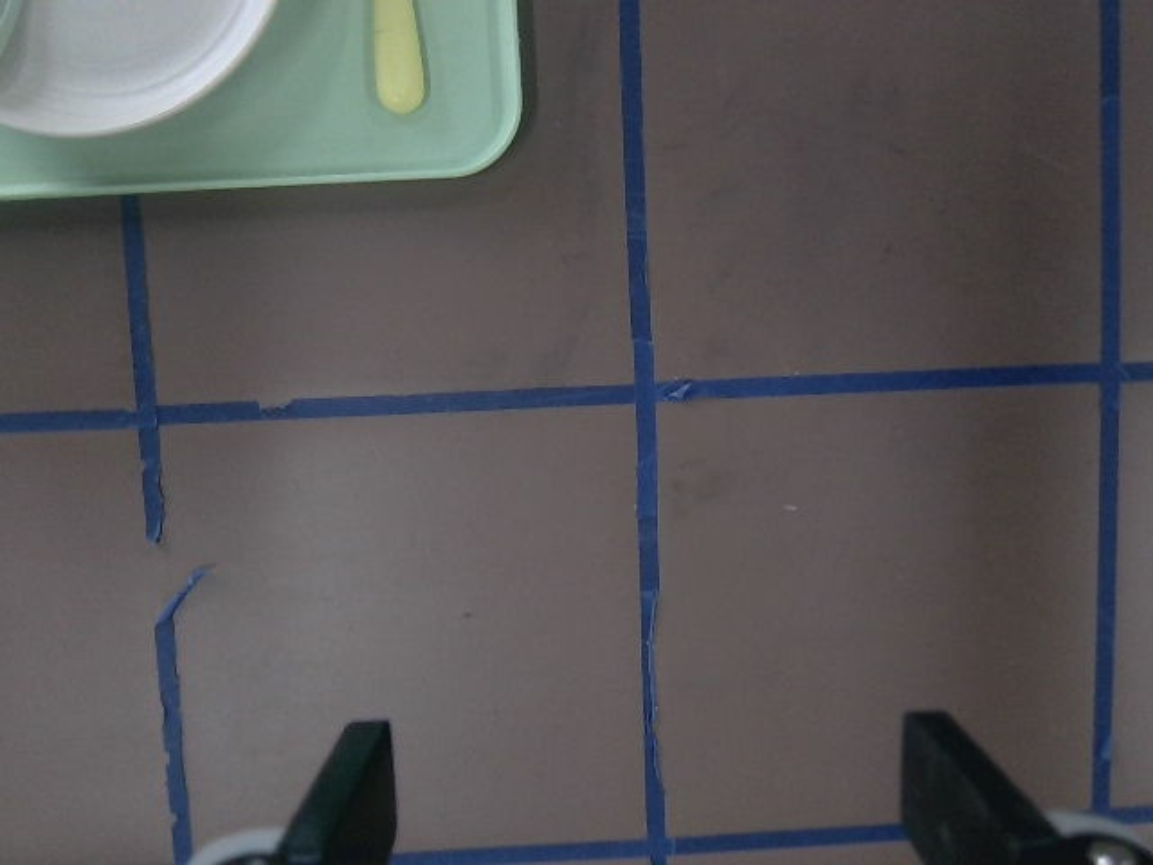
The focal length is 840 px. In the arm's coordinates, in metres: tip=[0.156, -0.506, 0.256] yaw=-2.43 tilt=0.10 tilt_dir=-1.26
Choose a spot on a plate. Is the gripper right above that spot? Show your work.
Plate: pixel (90, 67)
Going straight down, the gripper lands at: (589, 542)
Error right in the image ≈ -0.229 m
Error up in the image ≈ 0.233 m
Image right, in the arm's axes = (cos(yaw), sin(yaw)) = (cos(-2.43), sin(-2.43)) = (-0.757, -0.653)
Image up, in the arm's axes = (-sin(yaw), cos(yaw)) = (0.653, -0.757)
Move = error right · image right + error up · image up = -0.229 · (-0.757, -0.653) + 0.233 · (0.653, -0.757) = (0.326, -0.027) m
Goal = tip + move = (0.156, -0.506) + (0.326, -0.027) = (0.482, -0.533) m
Length of the move = √(0.326² + (-0.027)²) = 0.327 m
Lined up (within 0.02 m)? 0.327 ≥ 0.02, so no
